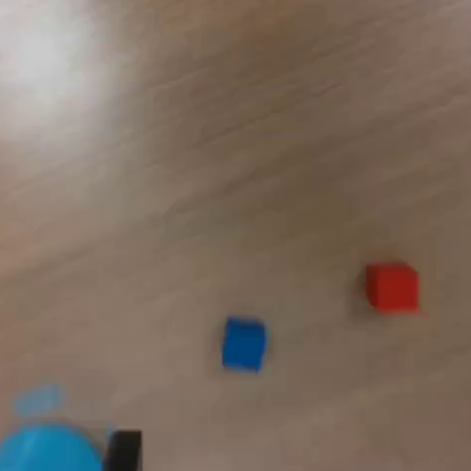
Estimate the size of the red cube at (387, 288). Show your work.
Actual span ≈ 3.2 cm
Edge pixels: (367, 288), (419, 288)
Apparent span = 419 - 367 = 52 px
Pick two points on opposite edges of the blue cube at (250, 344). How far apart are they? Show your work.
Actual span ≈ 2.6 cm
Edge pixels: (224, 342), (265, 346)
Apparent span = sqrt((265 - 224)^2 + (346 - 342)^2) = 41 px
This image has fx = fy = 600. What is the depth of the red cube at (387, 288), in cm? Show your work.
Depth = focal length * actual span / apparent span = 600 * 3.2 / 52 = 36.9 cm
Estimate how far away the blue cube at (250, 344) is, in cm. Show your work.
Depth = focal length * actual span / apparent span = 600 * 2.6 / 41 = 38.0 cm
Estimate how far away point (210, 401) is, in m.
0.42
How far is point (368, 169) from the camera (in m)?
0.39
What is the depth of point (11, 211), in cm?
40.1
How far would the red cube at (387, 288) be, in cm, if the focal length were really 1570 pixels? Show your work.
Depth = focal length * actual span / apparent span = 1570 * 3.2 / 52 = 96.6 cm
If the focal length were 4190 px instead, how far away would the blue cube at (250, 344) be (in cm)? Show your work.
Depth = focal length * actual span / apparent span = 4190 * 2.6 / 41 = 265.7 cm
